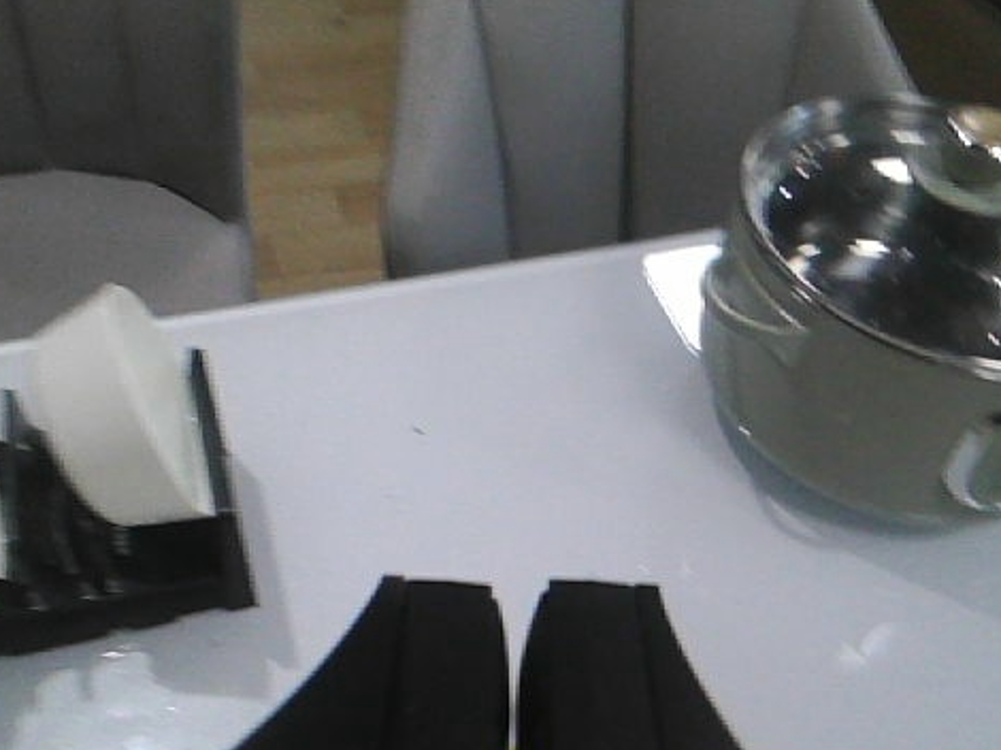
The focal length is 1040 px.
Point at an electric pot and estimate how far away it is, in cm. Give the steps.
Location: (921, 384)
Edges: (869, 509), (999, 112)
Apparent size = √((999 - 869)² + (509 - 112)²) = 418 px
True size ≈ 22.4 cm
Depth = focal length × true size / apparent size = 1040 × 22.4 / 418 = 55.7 cm
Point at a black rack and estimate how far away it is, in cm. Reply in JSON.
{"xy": [86, 576], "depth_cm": 53.4}
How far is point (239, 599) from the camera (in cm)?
54.9
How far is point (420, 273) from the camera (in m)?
0.795
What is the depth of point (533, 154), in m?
0.870
